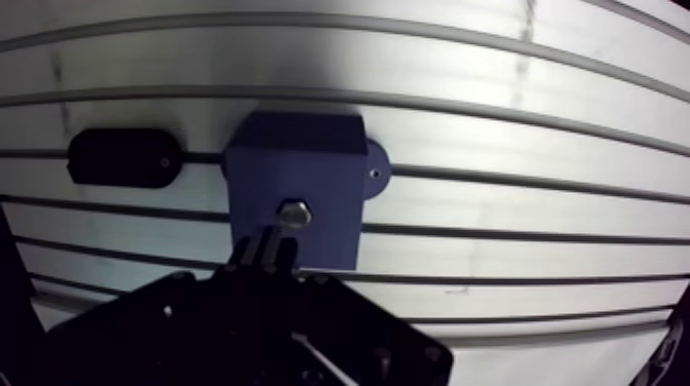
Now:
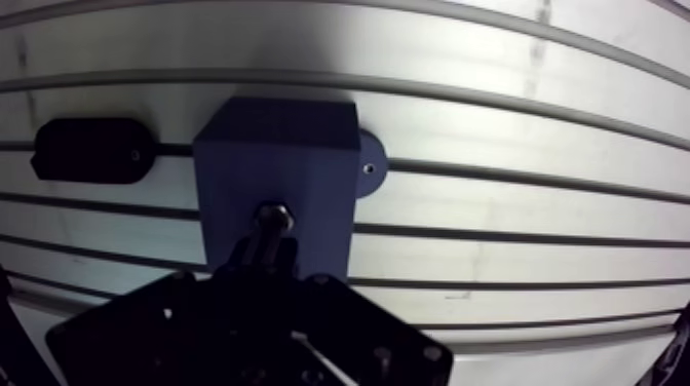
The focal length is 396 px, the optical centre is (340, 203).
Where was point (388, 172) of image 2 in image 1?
[392, 177]
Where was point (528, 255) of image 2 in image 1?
[521, 252]
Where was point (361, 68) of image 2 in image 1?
[366, 85]
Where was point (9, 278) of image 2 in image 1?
[32, 280]
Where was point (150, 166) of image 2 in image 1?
[177, 173]
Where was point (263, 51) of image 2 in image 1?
[281, 71]
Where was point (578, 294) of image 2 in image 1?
[571, 289]
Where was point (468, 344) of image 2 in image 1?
[467, 338]
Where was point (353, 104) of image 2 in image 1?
[360, 116]
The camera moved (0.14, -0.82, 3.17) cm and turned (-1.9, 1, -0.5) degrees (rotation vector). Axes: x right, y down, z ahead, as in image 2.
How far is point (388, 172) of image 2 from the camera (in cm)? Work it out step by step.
Match in image 1: (392, 177)
Lens distortion: small
With the camera's turn undone = (392, 177) rotated by (1.9, -1, 0.5) degrees = (385, 164)
Disparity in y = 164 - 172 = -8 px, too small to triangulate
Estimated depth ≈ 24.9 cm
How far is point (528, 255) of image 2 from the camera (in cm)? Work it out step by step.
Match in image 1: (521, 252)
Lens distortion: too large to triangulate
Estimated depth ≈ 28.5 cm
